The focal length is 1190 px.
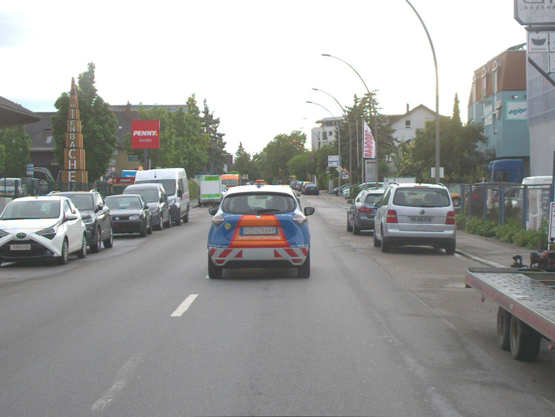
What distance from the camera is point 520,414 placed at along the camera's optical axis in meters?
8.03

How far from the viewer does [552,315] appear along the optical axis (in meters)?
9.66

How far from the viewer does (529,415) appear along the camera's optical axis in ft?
26.4

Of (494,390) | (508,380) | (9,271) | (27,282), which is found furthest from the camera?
(9,271)

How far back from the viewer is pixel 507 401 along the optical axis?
857 centimetres

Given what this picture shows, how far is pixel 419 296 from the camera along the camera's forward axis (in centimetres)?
1658

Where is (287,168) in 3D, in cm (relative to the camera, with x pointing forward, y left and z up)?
(1888, -16, 63)

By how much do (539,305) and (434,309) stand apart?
4.68 metres

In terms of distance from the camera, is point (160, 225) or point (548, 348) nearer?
point (548, 348)

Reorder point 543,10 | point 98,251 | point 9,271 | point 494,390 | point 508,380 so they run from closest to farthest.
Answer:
point 494,390, point 508,380, point 9,271, point 543,10, point 98,251

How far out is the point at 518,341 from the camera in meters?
10.6

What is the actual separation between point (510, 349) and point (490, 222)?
25.7 metres

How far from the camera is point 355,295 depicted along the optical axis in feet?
55.9

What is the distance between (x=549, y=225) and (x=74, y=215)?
11414 mm

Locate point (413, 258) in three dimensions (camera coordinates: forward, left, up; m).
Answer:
(25.48, -2.91, -1.07)

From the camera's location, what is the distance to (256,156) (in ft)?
62.1

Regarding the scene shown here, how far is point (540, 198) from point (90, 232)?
37.3 ft

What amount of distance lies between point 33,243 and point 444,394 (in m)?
17.2

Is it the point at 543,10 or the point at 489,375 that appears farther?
the point at 543,10

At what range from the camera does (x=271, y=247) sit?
18.8 metres

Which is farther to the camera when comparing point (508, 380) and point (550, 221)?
point (550, 221)

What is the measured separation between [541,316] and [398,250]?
18221 millimetres

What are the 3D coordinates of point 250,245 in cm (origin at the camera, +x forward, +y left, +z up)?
(1878, 42, -57)
